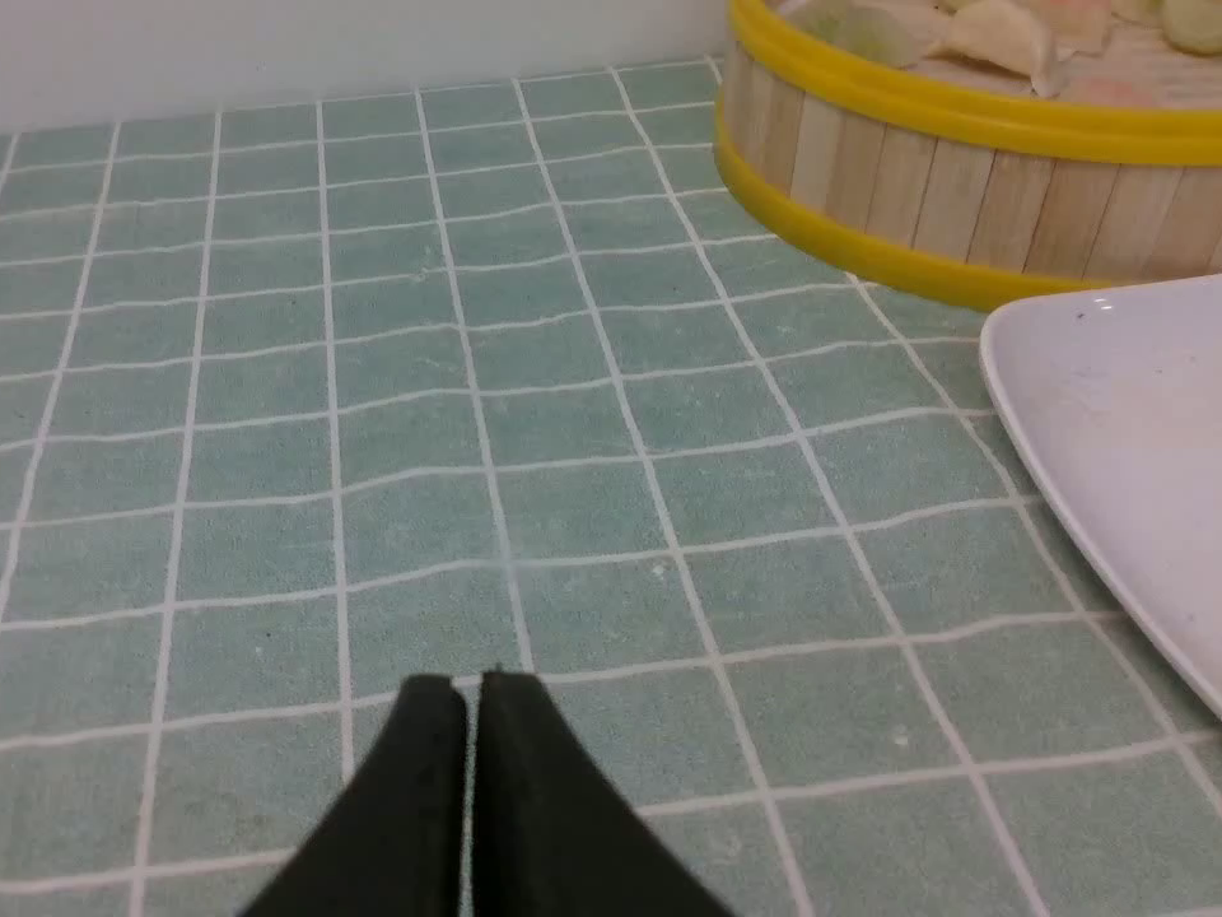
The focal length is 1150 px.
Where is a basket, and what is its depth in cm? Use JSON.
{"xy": [910, 180], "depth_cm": 38.4}
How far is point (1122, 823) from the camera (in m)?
0.25
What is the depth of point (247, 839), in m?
0.26
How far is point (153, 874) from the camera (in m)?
0.26
